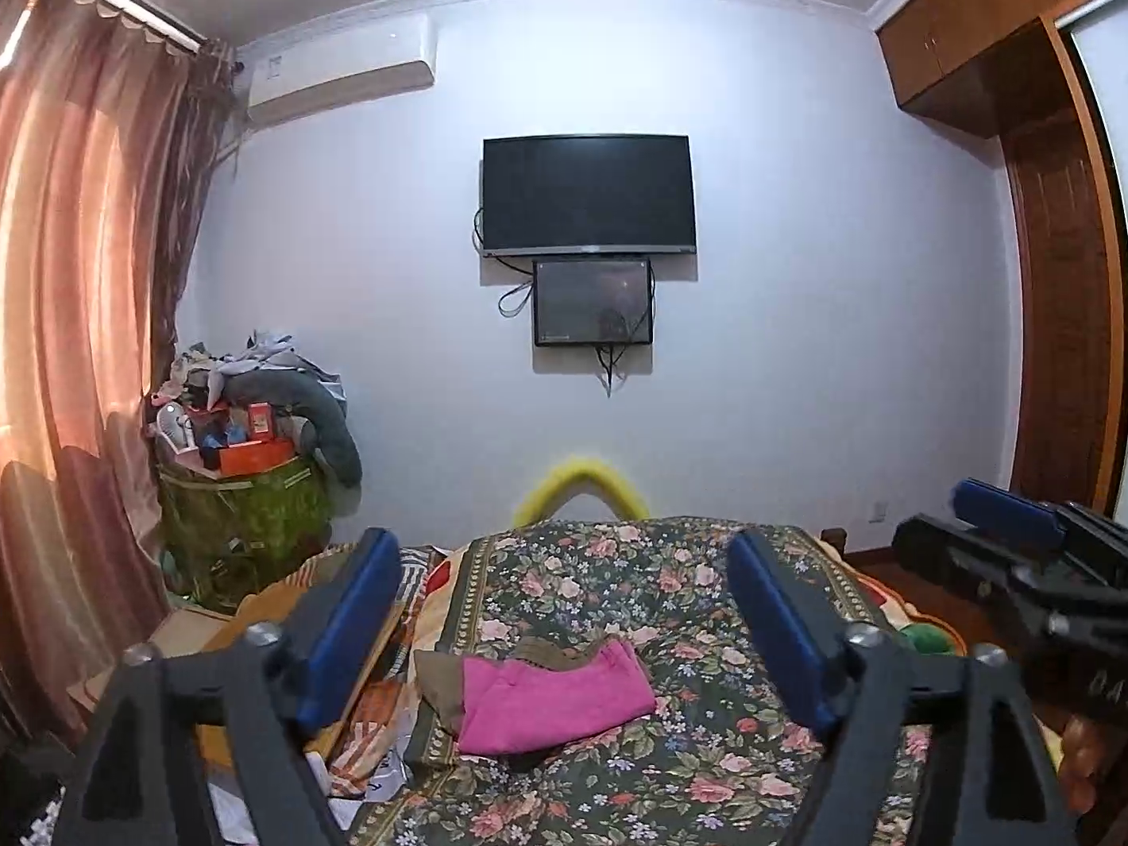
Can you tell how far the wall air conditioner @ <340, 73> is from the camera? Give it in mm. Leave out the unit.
1435
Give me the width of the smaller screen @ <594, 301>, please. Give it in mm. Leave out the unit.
412
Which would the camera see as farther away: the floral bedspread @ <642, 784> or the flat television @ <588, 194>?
flat television
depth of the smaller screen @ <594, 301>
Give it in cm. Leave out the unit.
160.7
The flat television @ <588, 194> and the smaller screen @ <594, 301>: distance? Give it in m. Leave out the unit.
0.381
